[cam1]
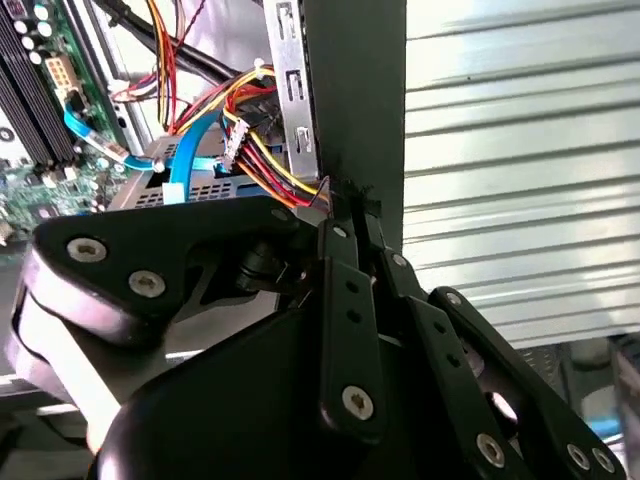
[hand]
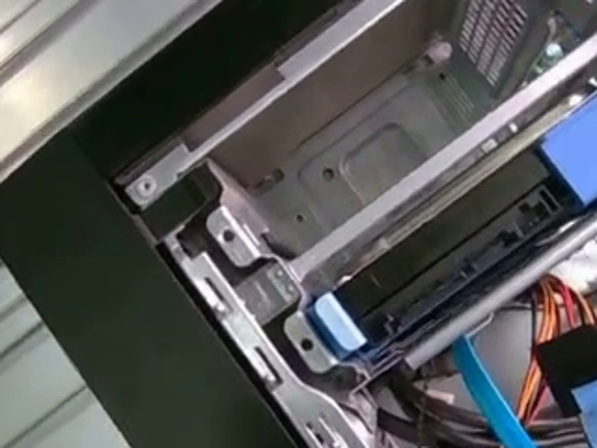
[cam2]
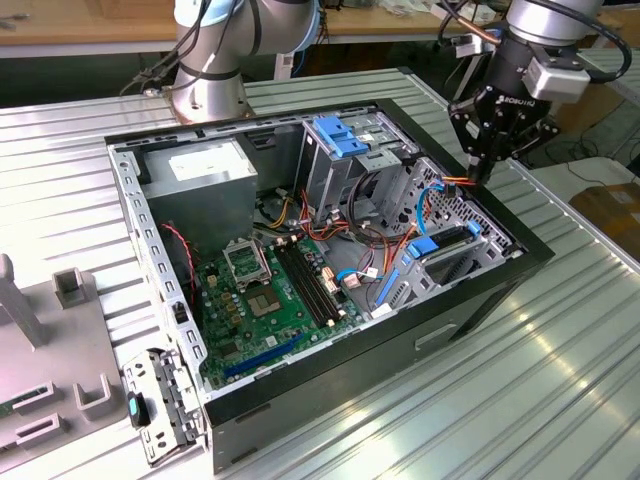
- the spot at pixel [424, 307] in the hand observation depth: 199 mm
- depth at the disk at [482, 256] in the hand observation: 197 mm
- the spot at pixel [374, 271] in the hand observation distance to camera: 199 mm
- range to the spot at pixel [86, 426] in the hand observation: 360 mm
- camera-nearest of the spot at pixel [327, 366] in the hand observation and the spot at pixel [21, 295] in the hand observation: the spot at pixel [327, 366] in the hand observation
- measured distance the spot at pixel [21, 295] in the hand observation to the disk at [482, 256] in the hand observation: 260 mm
